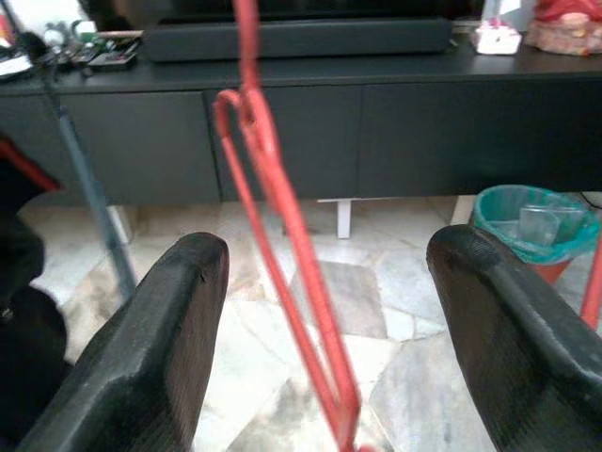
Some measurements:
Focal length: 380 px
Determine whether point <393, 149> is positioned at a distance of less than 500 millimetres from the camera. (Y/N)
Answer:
N.
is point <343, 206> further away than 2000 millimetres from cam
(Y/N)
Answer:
N.
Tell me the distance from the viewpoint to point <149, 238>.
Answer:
I'd estimate 1226 millimetres.
